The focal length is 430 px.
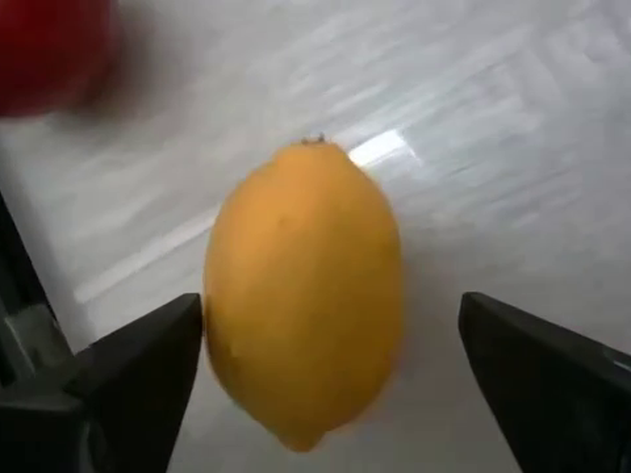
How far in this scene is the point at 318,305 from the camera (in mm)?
84

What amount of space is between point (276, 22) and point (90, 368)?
0.426 ft

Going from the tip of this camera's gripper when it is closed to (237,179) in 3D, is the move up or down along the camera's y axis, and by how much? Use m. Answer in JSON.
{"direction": "up", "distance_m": 0.041}

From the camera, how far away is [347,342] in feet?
0.29

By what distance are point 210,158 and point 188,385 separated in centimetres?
8.5

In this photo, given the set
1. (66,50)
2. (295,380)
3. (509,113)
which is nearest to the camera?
(295,380)

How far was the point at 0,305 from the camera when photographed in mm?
154

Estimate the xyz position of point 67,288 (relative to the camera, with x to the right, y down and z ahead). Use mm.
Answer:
(-95, 20, 158)

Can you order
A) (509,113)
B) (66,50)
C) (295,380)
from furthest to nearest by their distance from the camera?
(509,113), (66,50), (295,380)

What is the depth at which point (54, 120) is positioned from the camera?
159 millimetres

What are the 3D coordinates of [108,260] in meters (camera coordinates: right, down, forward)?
(-0.078, 0.009, 0.156)

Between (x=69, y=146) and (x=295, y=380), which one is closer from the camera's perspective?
(x=295, y=380)

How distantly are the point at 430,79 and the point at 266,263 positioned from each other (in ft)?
0.31

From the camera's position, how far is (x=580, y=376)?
2.73 inches

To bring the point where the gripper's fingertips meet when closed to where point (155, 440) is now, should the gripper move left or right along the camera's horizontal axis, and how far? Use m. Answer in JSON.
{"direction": "left", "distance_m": 0.034}

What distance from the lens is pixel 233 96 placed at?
0.15 metres

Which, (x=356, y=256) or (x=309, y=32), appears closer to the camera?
(x=356, y=256)

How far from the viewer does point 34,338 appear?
154mm

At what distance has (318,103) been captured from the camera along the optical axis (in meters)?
0.15

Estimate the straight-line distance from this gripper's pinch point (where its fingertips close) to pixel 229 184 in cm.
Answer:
6.7

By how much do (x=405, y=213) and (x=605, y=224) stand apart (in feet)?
0.20

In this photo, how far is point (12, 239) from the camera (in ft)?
0.53

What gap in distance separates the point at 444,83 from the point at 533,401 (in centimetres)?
10.3

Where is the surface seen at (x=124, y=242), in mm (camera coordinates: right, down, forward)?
(-72, 2, 155)

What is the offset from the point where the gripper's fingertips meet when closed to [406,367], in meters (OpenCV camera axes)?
(0.027, 0.024, 0.035)

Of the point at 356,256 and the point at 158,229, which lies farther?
the point at 158,229

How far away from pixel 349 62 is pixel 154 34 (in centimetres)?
7.3
